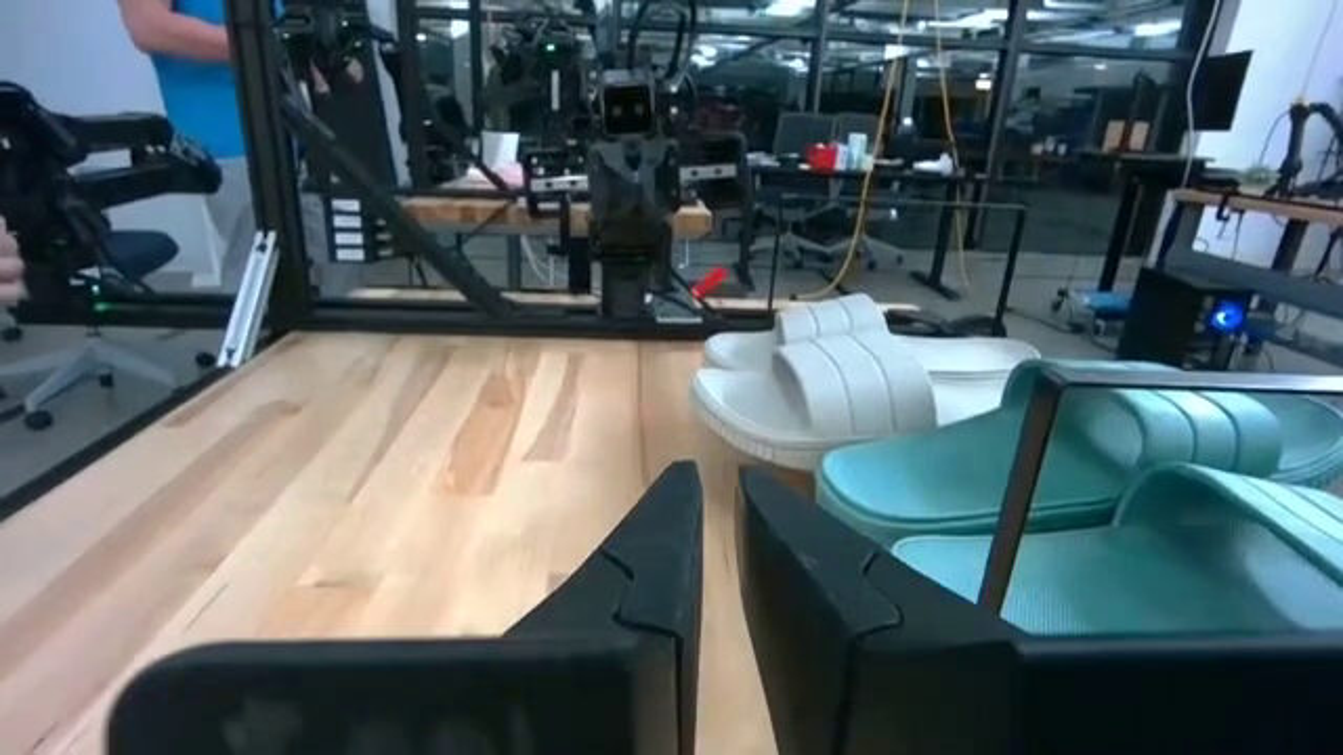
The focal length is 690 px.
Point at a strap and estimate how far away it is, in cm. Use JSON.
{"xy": [842, 315], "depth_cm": 50.9}
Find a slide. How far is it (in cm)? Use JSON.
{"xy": [1213, 558], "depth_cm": 29.1}
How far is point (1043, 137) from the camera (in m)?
4.628
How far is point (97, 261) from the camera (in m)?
0.739
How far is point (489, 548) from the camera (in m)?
0.397
